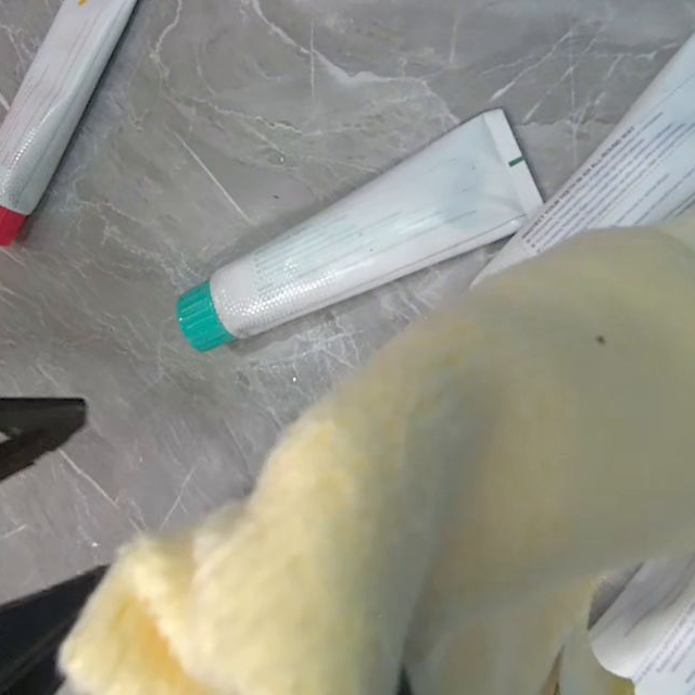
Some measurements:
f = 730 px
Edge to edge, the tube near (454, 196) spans 1.5 inches.
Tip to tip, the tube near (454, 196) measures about 6.3 inches.
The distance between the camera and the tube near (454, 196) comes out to 11.8 inches.
